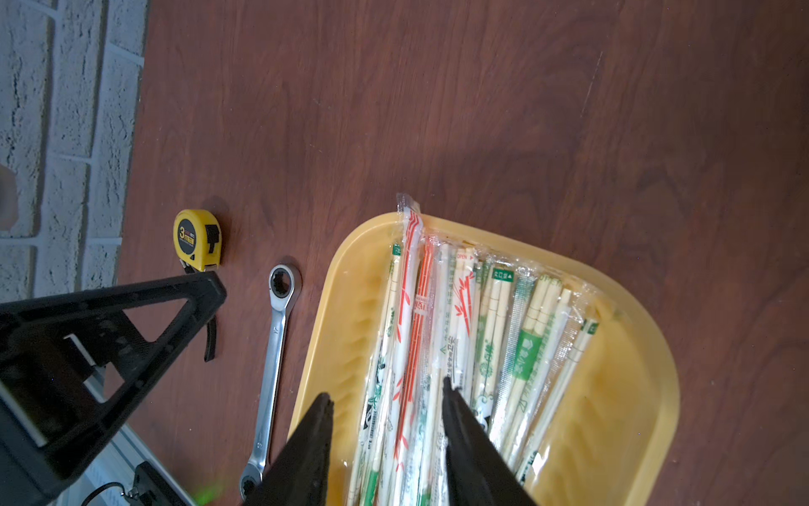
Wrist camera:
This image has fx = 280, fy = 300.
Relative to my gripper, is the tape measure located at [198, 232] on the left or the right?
Left.
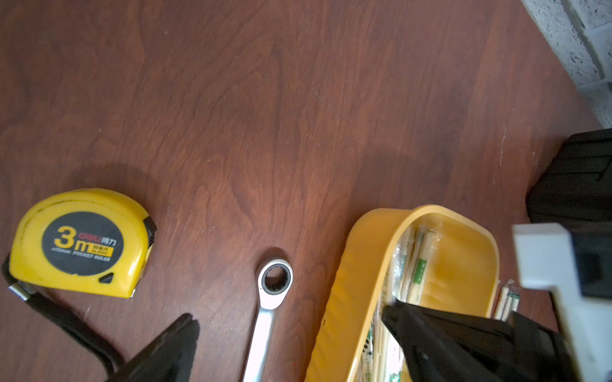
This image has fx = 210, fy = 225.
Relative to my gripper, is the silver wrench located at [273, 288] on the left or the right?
Left.
